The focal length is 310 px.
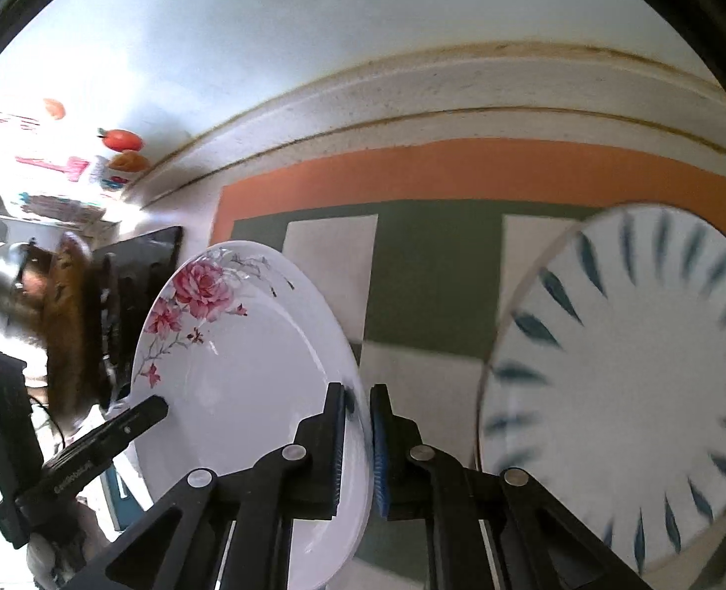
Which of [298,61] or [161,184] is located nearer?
[298,61]

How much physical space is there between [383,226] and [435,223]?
0.032 meters

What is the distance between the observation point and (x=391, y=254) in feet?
0.584

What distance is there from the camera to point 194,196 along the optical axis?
0.307 metres

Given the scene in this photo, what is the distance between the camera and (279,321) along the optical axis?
0.482 ft

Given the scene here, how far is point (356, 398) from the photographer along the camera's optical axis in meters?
0.101

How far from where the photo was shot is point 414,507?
2.33 inches

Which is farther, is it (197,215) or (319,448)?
(197,215)

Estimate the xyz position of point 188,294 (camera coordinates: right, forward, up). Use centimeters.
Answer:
(-10.4, 16.3, 0.1)

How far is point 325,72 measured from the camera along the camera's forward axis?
16.2cm

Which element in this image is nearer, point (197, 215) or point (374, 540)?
point (374, 540)

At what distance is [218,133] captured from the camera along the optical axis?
22.9 centimetres

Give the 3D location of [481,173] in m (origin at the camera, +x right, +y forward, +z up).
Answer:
(0.067, 0.157, 0.070)

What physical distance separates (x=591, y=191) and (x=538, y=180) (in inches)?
1.25

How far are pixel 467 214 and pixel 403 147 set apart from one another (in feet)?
0.209

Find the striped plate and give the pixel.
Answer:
(621, 379)

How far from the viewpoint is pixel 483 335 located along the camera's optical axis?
0.147 metres

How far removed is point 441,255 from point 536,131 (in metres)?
0.098
